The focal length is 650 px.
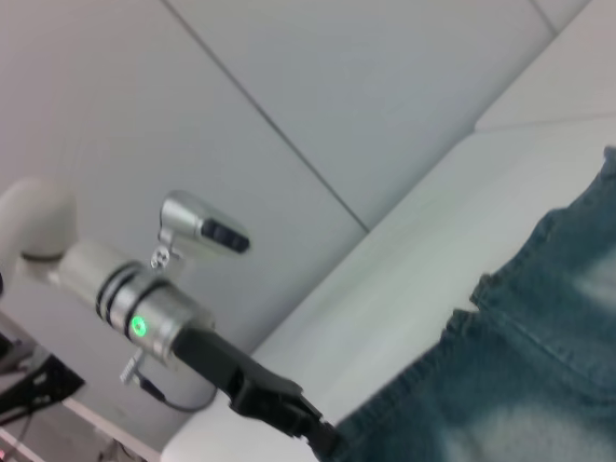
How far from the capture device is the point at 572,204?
22.10 inches

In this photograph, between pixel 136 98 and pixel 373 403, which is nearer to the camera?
pixel 373 403

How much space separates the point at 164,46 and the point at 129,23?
4.6cm

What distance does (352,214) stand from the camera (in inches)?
35.30

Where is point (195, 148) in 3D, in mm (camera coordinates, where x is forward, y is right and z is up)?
(825, -140, 103)

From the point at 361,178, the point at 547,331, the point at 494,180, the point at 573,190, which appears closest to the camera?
the point at 547,331

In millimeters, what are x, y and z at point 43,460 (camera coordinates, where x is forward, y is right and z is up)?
(2909, -1159, -1008)

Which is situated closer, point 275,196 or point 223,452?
point 223,452

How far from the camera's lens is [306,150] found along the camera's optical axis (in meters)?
0.867

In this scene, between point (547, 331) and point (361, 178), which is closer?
point (547, 331)

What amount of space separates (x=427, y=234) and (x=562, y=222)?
0.213m

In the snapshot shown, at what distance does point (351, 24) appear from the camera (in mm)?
862

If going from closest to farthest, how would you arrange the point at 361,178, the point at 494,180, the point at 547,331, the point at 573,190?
the point at 547,331, the point at 573,190, the point at 494,180, the point at 361,178

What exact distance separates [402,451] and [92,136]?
0.526m

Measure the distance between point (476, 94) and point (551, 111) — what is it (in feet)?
0.601

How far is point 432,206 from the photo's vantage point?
800 mm

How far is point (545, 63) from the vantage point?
0.895 meters

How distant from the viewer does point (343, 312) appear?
75.1 cm

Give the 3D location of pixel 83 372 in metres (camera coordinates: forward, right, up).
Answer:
(0.814, -0.276, -0.175)

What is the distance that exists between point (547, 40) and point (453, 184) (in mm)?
306

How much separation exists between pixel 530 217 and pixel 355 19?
15.58 inches

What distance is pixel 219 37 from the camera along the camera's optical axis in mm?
818

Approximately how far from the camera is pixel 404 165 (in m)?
0.908
